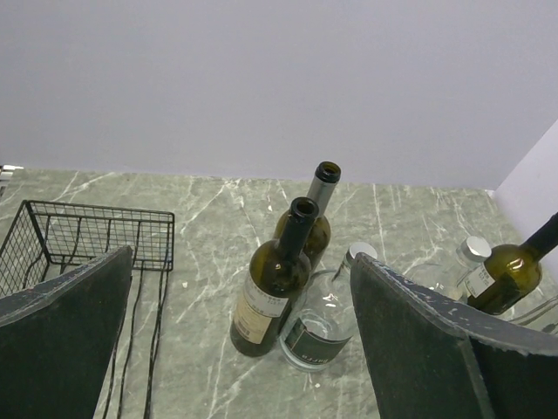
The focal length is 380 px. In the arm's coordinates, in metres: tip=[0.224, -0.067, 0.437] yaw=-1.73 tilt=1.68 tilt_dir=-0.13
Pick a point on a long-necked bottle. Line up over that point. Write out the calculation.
Long-necked bottle: pixel (279, 272)
Going straight down, the gripper lands: below the image
Gap right in the image ≈ 0.078 m
Gap up in the image ≈ 0.163 m
Image right, in the arm's axes = (cos(yaw), sin(yaw)) = (cos(-1.73), sin(-1.73)) = (-0.159, -0.987)
Image up, in the arm's axes = (-sin(yaw), cos(yaw)) = (0.987, -0.159)
Move = gap right × image right + gap up × image up = 0.078 × (-0.159, -0.987) + 0.163 × (0.987, -0.159) = (0.148, -0.103) m
New position = tip + move = (0.224, -0.067) + (0.148, -0.103) = (0.372, -0.170) m
Distance to move = √(0.148² + (-0.103)²) = 0.180 m
Lined up already (within 0.02 m)? 0.180 ≥ 0.02, so no
